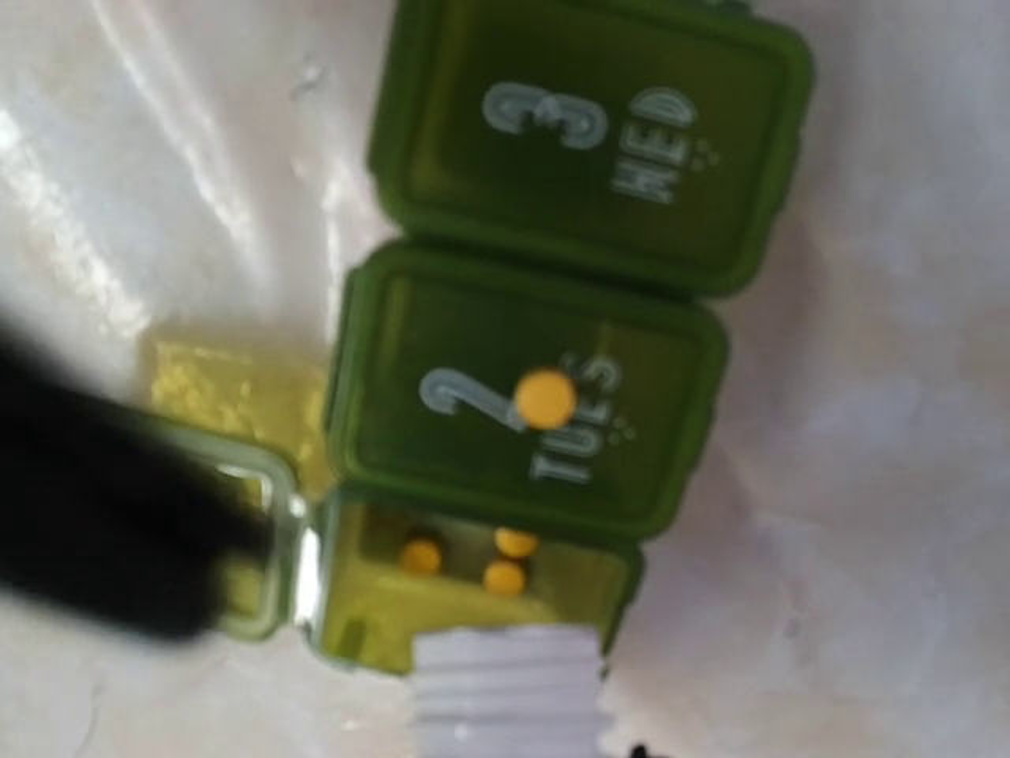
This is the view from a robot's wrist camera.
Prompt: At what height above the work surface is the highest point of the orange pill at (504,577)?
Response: 2.3 cm

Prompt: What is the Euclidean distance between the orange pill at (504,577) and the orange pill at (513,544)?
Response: 0.5 cm

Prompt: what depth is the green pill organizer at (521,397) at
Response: 8.5 cm

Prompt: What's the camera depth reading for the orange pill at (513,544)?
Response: 9.3 cm

